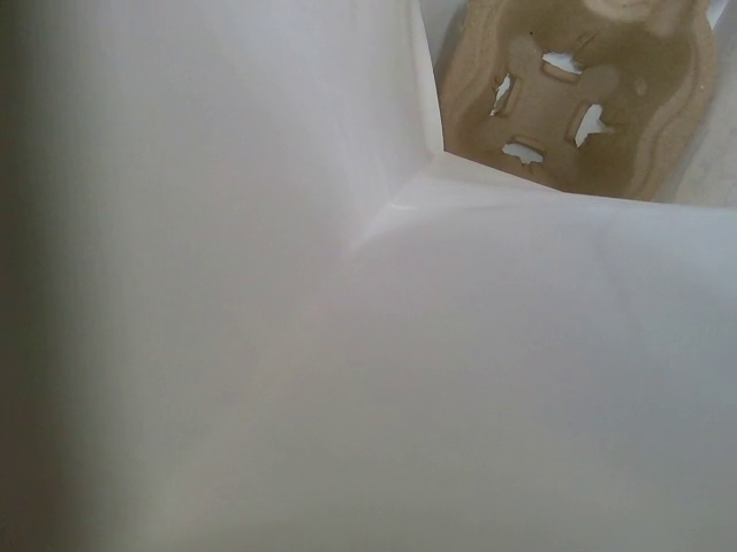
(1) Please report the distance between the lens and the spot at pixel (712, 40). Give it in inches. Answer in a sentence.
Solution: The spot at pixel (712, 40) has a depth from the camera of 8.2 inches.
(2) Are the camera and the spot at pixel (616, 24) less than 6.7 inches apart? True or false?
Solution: false
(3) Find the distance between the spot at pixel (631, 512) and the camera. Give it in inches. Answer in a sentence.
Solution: Looking through the camera, the spot at pixel (631, 512) is about 2.5 inches away.
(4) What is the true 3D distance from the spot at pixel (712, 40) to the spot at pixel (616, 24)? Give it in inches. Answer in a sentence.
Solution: Taking depth into account, the spot at pixel (712, 40) and the spot at pixel (616, 24) are 1.6 inches apart.
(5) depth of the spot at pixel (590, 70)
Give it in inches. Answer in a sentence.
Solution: The spot at pixel (590, 70) has a depth from the camera of 8.9 inches.
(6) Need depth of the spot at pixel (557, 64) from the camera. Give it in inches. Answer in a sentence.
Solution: The spot at pixel (557, 64) has a depth from the camera of 8.9 inches.
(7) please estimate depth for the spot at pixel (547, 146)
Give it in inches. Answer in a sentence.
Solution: The z-distance from the camera to the spot at pixel (547, 146) is 9.3 inches.
